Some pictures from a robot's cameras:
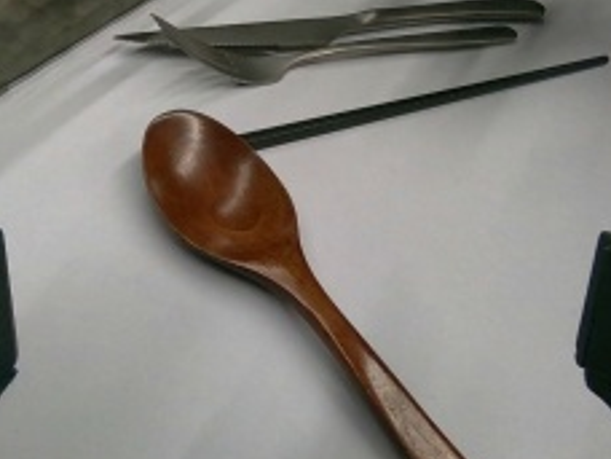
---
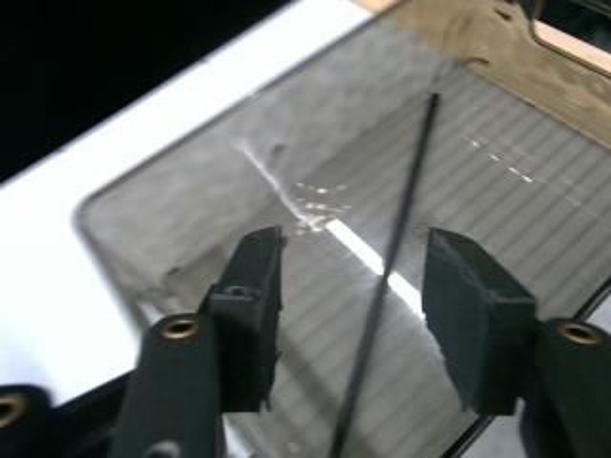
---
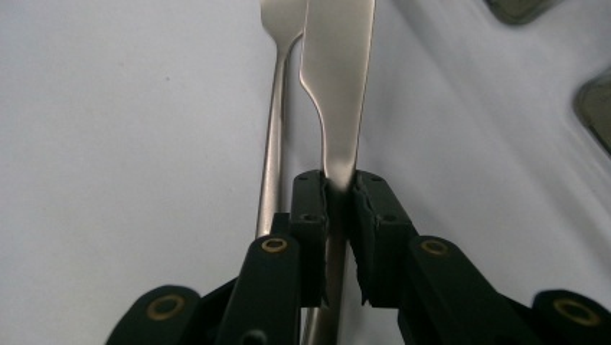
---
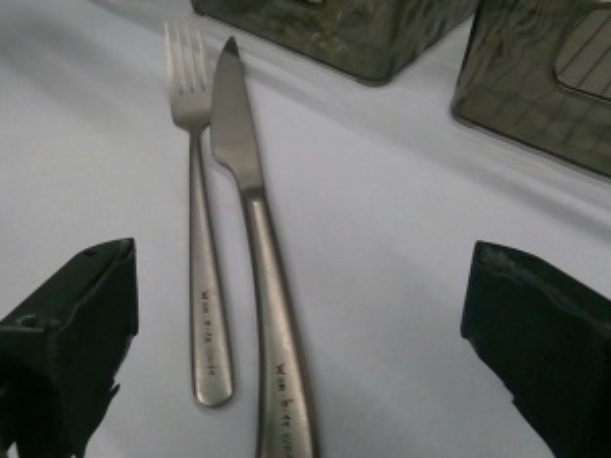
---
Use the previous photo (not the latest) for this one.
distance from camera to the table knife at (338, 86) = 8.5 centimeters
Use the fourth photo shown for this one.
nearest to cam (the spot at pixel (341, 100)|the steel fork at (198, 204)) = the steel fork at (198, 204)
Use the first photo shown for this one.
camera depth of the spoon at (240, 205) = 18.3 centimeters
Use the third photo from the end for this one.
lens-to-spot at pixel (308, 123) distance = 22.5 centimeters
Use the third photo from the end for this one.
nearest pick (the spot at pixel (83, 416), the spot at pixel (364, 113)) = the spot at pixel (83, 416)
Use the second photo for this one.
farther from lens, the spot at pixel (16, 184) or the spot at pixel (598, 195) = the spot at pixel (16, 184)
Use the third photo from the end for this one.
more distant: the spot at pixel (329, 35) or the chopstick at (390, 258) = the spot at pixel (329, 35)
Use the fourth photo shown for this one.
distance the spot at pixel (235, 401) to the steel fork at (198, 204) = 8.1 centimeters
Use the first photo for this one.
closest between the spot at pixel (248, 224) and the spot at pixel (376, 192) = the spot at pixel (248, 224)
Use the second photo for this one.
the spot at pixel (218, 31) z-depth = 35.2 centimeters
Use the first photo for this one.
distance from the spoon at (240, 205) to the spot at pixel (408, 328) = 6.3 centimeters
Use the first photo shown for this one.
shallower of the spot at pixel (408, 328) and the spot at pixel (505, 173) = the spot at pixel (408, 328)
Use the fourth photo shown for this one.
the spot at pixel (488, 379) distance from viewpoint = 13.6 centimeters
